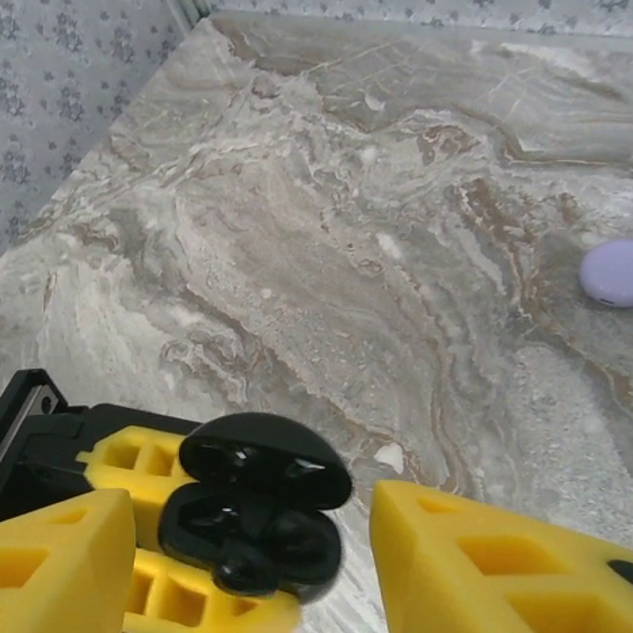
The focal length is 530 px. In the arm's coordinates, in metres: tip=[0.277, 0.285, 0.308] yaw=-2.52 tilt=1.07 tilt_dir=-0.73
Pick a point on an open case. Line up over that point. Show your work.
Open case: at (263, 456)
Where the gripper would land: (323, 550)
Offset right in the image ≈ -0.011 m
Offset up in the image ≈ 0.023 m
Image right, in the arm's axes = (cos(yaw), sin(yaw)) = (cos(-2.52), sin(-2.52)) = (-0.813, -0.582)
Image up, in the arm's axes = (-sin(yaw), cos(yaw)) = (0.582, -0.813)
Move = offset right × image right + offset up × image up = -0.011 × (-0.813, -0.582) + 0.023 × (0.582, -0.813) = (0.022, -0.012) m
Target = tip + move = (0.277, 0.285) + (0.022, -0.012) = (0.299, 0.273) m
Distance to move = √(0.022² + (-0.012)²) = 0.025 m
Lined up before moving (within 0.02 m)? 0.025 ≥ 0.02, so no
